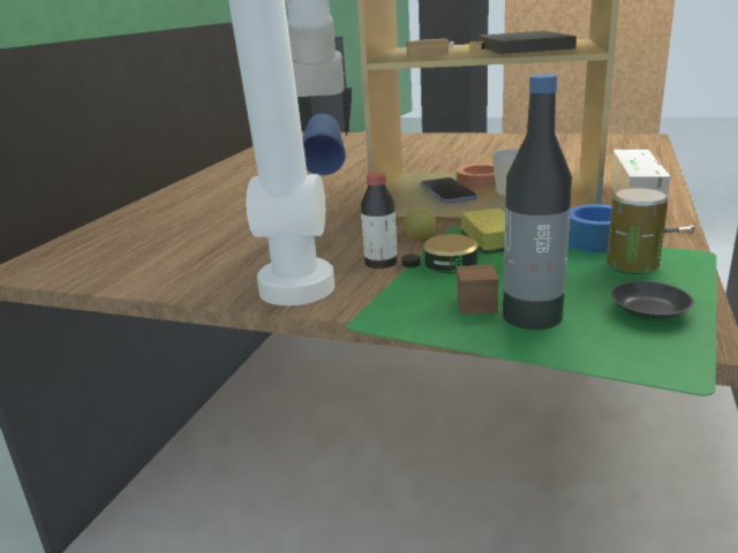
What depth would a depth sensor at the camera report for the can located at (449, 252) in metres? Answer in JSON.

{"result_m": 0.96}

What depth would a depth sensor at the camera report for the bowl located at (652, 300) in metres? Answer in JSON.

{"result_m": 0.85}

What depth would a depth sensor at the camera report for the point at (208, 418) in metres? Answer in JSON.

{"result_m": 1.73}

